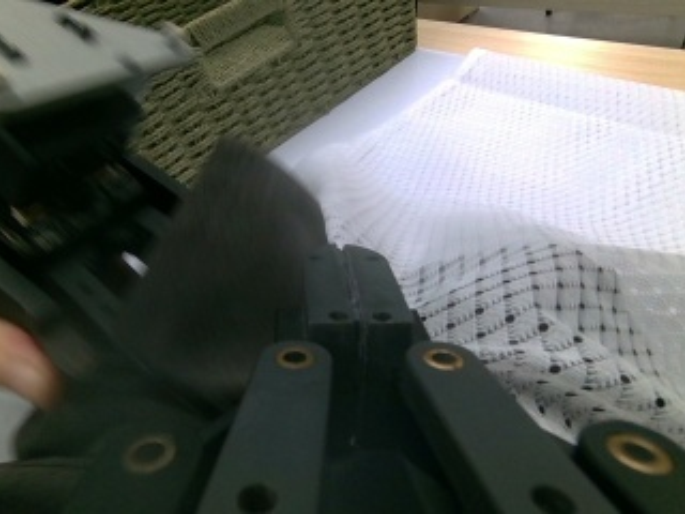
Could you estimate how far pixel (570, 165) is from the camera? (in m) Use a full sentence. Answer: The distance from the camera to pixel (570, 165) is 0.315 m.
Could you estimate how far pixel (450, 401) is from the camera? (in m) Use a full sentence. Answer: The distance from the camera to pixel (450, 401) is 0.063 m.
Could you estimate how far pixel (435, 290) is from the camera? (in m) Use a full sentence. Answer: The distance from the camera to pixel (435, 290) is 0.246 m.
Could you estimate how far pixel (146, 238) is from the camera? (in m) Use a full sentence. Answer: The distance from the camera to pixel (146, 238) is 0.162 m.
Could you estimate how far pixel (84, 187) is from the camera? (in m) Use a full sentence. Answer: The distance from the camera to pixel (84, 187) is 0.148 m.
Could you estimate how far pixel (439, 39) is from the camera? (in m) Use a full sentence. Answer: The distance from the camera to pixel (439, 39) is 0.497 m.
